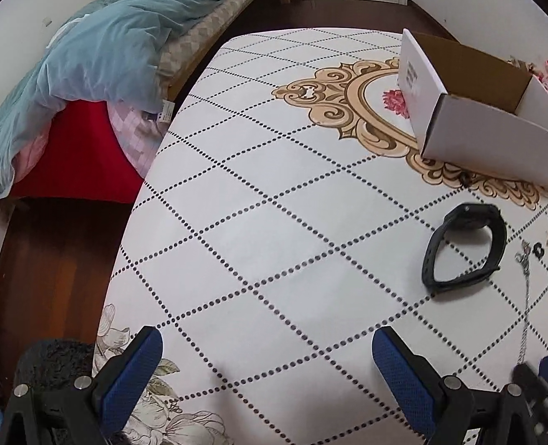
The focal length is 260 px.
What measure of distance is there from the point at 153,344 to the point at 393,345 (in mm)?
102

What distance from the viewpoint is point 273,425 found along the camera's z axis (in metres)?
0.123

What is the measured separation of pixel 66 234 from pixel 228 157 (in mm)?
1036

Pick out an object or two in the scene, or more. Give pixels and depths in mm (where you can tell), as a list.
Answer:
- blue quilt [97, 61]
- table [264, 220]: 185 mm
- watch [465, 247]: 148 mm

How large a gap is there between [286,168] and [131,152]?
35.4 centimetres

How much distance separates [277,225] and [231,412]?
132 millimetres

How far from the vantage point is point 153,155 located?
1.374 feet

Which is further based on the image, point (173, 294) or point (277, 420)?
point (173, 294)

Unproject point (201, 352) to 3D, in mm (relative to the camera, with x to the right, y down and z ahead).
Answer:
(-48, 86, 150)

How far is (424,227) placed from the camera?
0.161m

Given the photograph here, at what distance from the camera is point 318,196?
0.186 metres

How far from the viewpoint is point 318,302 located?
15.3cm

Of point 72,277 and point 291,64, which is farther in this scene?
point 72,277

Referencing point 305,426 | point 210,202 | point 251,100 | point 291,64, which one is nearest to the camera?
point 305,426

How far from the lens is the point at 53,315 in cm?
67.6

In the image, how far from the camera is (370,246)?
0.533 feet

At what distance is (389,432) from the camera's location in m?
0.105

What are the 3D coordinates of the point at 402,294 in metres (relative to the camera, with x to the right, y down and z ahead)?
(0.082, 0.044, 0.145)
